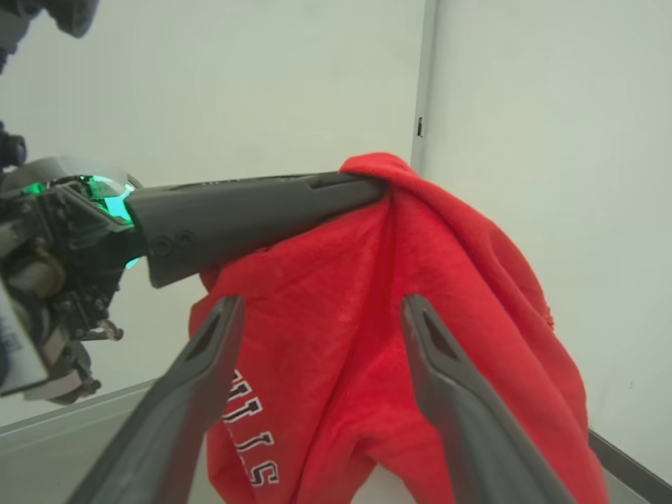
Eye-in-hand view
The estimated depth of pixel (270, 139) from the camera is 70.8 cm.
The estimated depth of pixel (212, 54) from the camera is 63.3 cm.
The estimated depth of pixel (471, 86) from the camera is 78.9 cm.
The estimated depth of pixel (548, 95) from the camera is 65.4 cm.
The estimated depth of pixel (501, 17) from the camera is 70.8 cm.
